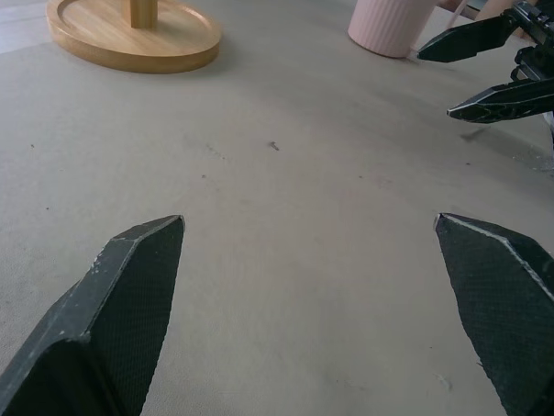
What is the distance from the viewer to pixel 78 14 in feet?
0.941

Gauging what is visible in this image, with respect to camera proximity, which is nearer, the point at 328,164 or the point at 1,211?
the point at 1,211

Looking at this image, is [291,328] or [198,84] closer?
[291,328]

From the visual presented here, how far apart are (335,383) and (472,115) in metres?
0.210

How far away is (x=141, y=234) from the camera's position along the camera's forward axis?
79 millimetres

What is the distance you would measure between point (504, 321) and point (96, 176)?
182 millimetres

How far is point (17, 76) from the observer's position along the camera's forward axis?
22.7 cm

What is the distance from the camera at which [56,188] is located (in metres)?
0.172

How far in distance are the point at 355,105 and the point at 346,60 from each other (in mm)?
94

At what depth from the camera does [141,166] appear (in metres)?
0.197

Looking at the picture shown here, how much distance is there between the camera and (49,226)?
6.19 inches

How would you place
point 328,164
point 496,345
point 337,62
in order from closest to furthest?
point 496,345
point 328,164
point 337,62

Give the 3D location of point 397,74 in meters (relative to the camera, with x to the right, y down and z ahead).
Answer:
(0.128, -0.141, 0.377)

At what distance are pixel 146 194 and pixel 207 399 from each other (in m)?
0.104

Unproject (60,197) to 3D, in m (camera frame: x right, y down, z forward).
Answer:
(-0.103, -0.005, 0.170)

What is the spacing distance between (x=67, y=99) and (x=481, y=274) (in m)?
0.242

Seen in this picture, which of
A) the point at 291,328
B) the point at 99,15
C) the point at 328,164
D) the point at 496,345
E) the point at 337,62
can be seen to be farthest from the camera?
the point at 337,62

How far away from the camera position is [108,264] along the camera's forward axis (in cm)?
6.9

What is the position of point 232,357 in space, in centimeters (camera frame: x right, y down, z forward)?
(-1.7, 5.7, 13.7)

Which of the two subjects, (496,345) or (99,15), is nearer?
(496,345)

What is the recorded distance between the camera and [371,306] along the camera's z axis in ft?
0.547

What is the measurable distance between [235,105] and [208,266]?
143mm

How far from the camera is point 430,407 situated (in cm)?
13.9
